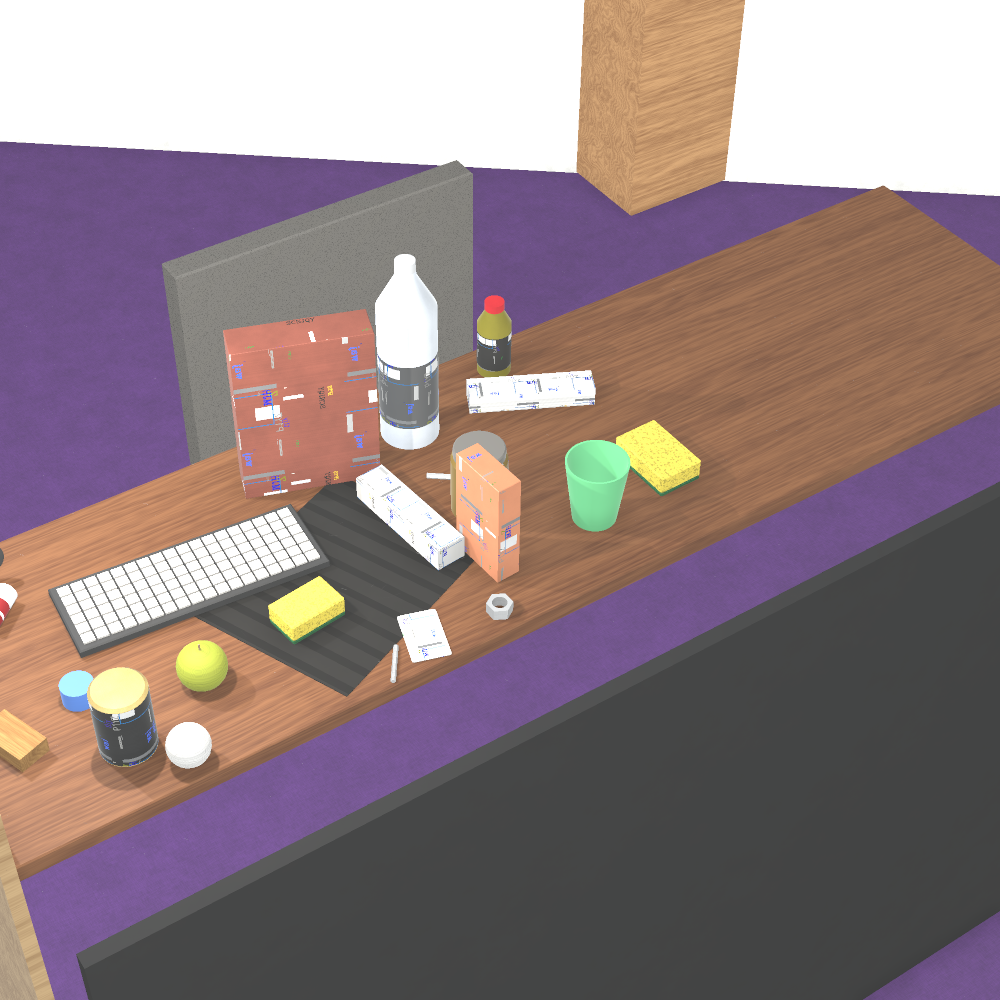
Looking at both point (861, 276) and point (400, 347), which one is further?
point (861, 276)

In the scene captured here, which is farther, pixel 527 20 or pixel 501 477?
pixel 527 20

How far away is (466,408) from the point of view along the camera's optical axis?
9.006 ft

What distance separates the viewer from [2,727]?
7.389 feet

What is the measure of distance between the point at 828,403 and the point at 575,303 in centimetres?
177.8

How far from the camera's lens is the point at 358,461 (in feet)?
8.53

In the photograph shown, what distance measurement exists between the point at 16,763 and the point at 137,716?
0.576 ft

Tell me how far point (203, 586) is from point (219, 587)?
22mm

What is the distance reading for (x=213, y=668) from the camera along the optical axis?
2.29 m

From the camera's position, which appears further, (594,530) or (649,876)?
(594,530)

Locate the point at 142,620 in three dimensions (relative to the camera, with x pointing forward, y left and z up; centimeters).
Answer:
(239.5, 47.4, -16.0)

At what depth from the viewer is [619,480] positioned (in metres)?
2.48

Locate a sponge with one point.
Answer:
[659,458]

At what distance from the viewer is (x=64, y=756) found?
2251 millimetres

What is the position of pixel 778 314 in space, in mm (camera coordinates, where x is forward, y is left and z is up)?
(2924, -451, 300)

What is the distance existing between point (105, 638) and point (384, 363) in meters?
0.56

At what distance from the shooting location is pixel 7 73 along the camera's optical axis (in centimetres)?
483.7

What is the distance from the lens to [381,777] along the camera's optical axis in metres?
3.40

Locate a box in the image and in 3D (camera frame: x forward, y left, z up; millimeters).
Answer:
(410, 517), at (2513, 124, -24)
